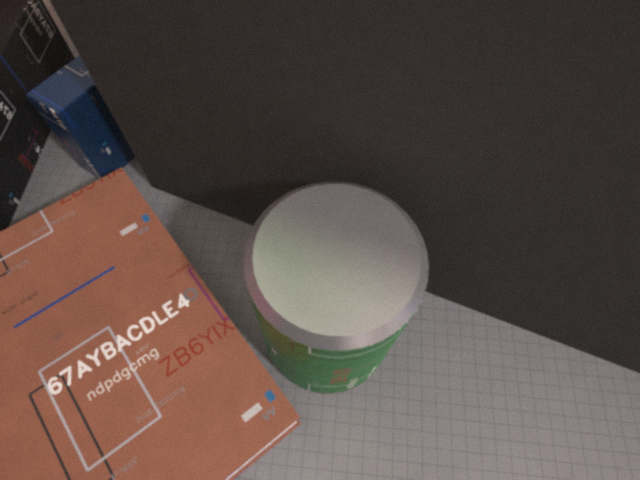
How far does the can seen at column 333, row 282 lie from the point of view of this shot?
Approximately 6.6 in.
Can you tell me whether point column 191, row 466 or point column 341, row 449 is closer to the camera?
Point column 191, row 466 is nearer.
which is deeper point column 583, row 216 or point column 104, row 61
Probably point column 104, row 61.
